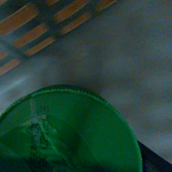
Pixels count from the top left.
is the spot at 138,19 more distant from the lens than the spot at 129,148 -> Yes.
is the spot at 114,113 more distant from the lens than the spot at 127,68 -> No.
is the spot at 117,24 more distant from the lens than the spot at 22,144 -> Yes.
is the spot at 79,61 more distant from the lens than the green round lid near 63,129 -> Yes.
